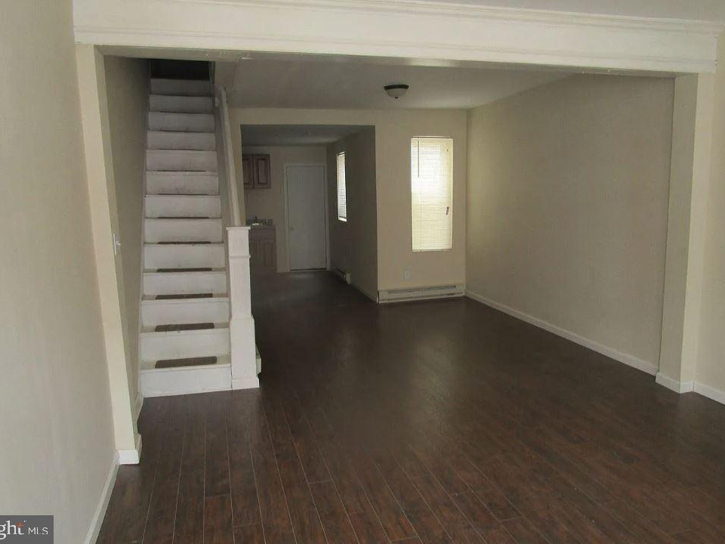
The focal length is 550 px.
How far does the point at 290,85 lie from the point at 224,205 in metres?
1.29

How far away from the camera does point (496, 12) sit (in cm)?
311

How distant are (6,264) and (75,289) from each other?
78 cm

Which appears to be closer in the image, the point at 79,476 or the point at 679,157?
the point at 79,476

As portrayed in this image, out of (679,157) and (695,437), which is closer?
(695,437)

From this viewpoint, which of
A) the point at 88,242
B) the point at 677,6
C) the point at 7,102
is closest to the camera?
the point at 7,102

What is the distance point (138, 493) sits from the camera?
2774 mm

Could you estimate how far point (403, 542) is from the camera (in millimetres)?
2334

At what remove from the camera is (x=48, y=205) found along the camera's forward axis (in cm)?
212

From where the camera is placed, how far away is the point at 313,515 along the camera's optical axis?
2548 mm

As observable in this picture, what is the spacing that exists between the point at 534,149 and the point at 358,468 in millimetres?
3998

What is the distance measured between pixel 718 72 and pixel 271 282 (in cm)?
679

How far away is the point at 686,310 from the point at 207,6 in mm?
3621

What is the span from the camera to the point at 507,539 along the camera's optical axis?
2339 mm

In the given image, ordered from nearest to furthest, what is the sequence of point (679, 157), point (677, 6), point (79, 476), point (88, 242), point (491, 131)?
1. point (79, 476)
2. point (88, 242)
3. point (677, 6)
4. point (679, 157)
5. point (491, 131)

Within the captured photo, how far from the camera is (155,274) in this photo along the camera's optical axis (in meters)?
4.61

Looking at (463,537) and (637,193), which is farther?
(637,193)

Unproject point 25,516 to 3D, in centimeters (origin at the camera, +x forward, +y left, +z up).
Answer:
(168, 102, -74)

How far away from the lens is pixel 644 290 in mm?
4329

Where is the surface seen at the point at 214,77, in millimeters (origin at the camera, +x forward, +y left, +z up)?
(4972, 1322, 1742)

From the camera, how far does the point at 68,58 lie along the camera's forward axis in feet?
8.32

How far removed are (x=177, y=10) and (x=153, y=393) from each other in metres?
2.59

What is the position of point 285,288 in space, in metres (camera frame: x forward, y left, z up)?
(8.45, 1.17, -0.25)
